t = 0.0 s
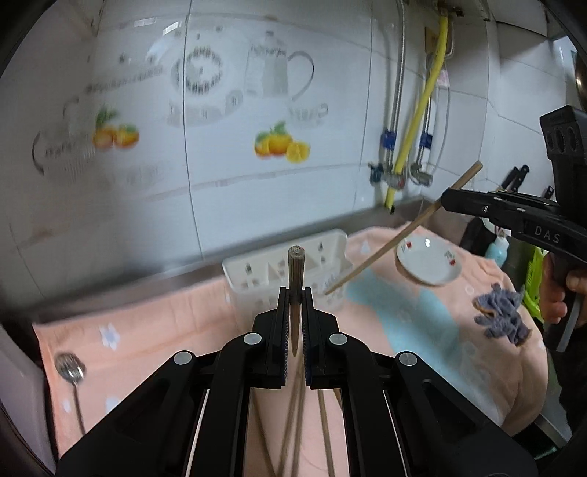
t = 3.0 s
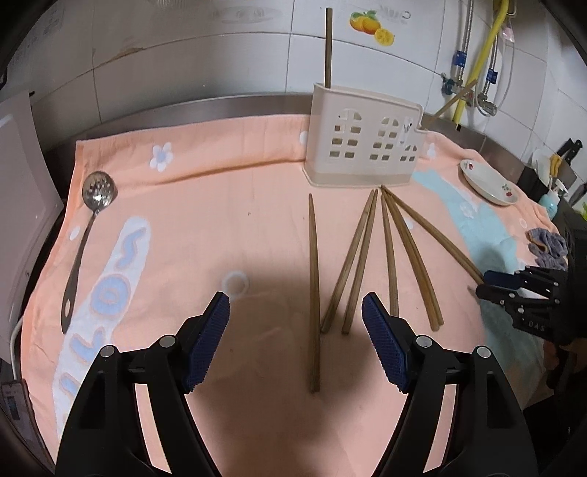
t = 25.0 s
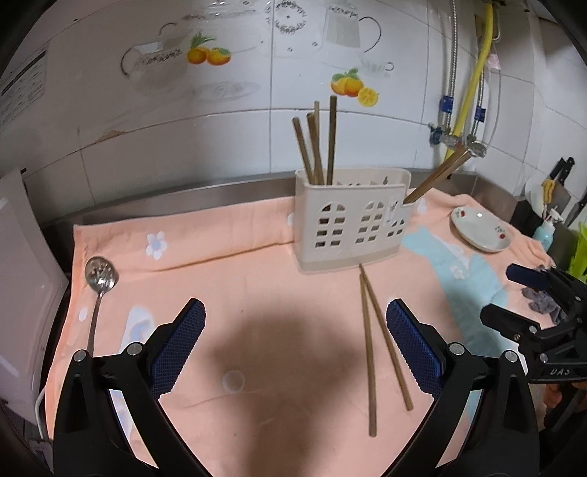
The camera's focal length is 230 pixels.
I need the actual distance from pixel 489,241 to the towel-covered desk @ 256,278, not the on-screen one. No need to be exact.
roughly 0.55 m
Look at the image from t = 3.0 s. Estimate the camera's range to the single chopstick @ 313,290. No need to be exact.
roughly 0.20 m
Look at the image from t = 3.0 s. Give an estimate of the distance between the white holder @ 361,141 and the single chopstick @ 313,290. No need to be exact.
roughly 0.21 m
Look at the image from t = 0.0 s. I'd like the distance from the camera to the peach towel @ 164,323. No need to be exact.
roughly 0.30 m
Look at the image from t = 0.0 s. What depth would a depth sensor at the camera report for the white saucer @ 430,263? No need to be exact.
roughly 0.51 m
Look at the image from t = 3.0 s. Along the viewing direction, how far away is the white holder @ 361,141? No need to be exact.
roughly 0.28 m
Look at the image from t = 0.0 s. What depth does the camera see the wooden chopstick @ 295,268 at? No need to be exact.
roughly 0.11 m
